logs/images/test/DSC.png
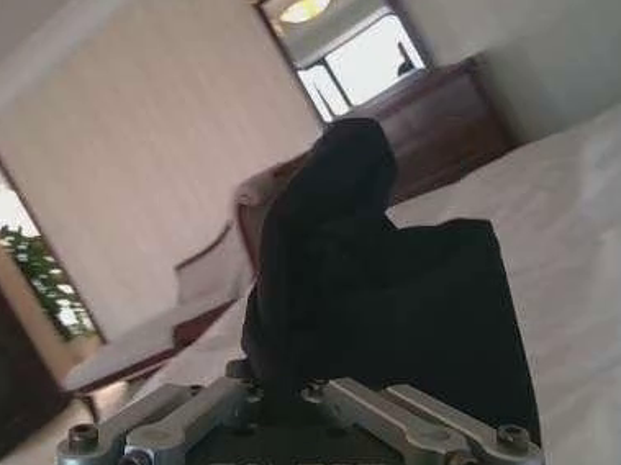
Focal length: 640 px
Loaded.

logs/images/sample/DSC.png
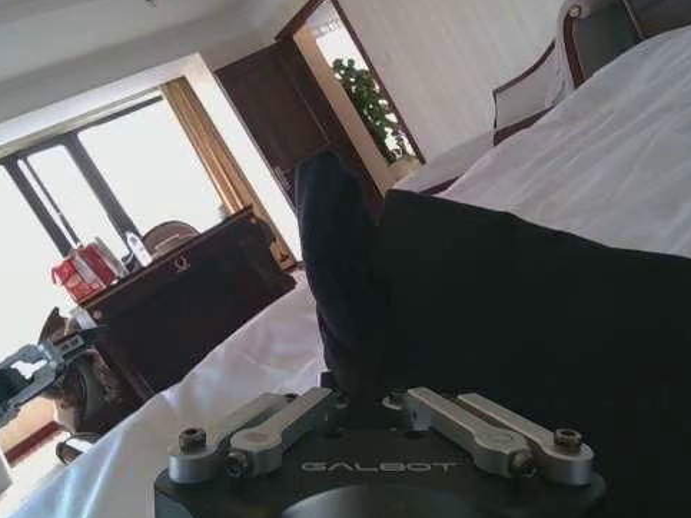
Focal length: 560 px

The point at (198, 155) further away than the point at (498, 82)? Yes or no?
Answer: Yes.
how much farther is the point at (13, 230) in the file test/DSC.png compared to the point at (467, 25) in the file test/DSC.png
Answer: 1.60 m.
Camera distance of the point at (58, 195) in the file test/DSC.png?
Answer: 4.45 m.
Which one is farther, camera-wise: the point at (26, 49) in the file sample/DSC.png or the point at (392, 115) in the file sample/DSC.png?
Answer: The point at (392, 115) in the file sample/DSC.png.
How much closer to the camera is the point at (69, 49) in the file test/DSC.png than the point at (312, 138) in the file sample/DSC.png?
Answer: 1.02 m.
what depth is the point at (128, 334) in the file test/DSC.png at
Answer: 4.02 m.
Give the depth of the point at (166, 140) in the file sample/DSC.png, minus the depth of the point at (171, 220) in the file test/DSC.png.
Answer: 0.95 m.
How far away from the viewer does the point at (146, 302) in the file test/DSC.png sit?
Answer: 4.48 m.
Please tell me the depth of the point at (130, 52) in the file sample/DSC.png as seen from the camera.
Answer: 4.47 m.
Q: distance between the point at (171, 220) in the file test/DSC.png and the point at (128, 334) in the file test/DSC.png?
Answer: 0.80 m.
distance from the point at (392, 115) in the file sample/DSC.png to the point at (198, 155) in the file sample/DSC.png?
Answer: 1.87 m.
